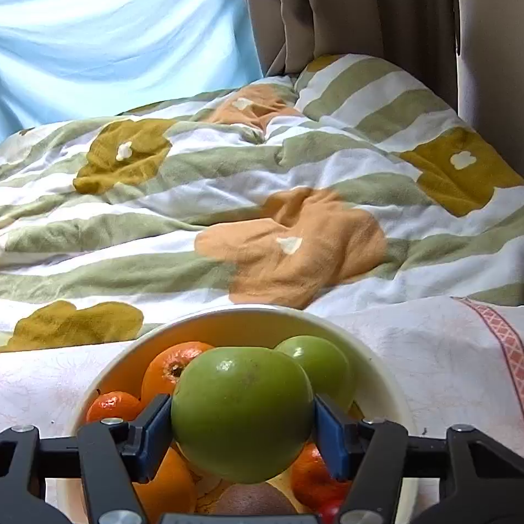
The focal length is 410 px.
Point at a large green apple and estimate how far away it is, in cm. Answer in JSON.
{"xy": [242, 407], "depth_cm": 11.6}
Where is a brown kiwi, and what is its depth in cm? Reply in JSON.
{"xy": [252, 497], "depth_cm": 18.2}
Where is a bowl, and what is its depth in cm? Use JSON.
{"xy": [376, 374], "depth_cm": 21.7}
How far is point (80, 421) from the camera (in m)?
0.233
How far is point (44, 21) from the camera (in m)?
1.036
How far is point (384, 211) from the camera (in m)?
0.595
